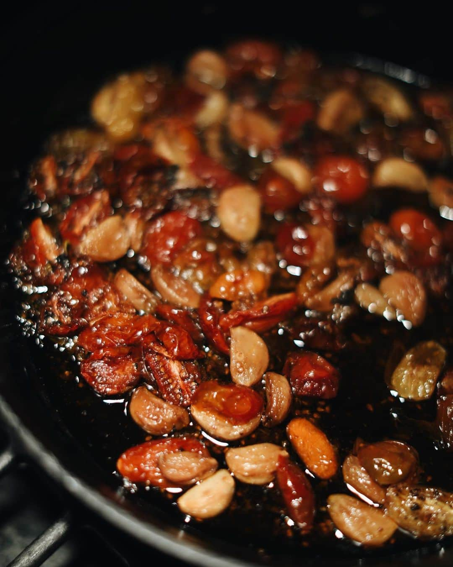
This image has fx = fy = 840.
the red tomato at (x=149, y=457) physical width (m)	0.020
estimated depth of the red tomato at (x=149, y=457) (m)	0.343
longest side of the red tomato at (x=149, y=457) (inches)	1.4
